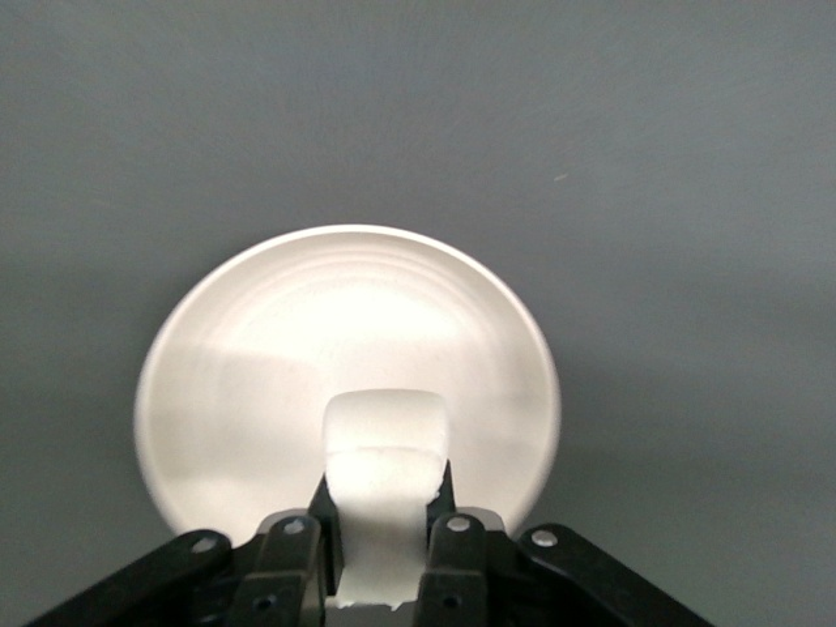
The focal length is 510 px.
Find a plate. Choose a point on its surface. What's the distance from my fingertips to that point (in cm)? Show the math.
Where the fingertips would meet: at (390, 510), depth ≈ 16.4 cm
Plate: at (323, 312), depth ≈ 25.7 cm
Forward = object depth - fingertip depth = 25.7 - 16.4 = 9.3 cm
Right of the fingertips ≈ -4.0 cm
Down from the fingertips ≈ -6.5 cm
Total distance = √(forward² + right² + down²) = √(9.3² + (-4.0)² + (-6.5)²) = 12.0 cm
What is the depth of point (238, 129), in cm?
23.2
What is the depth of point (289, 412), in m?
0.268
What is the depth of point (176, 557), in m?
0.107
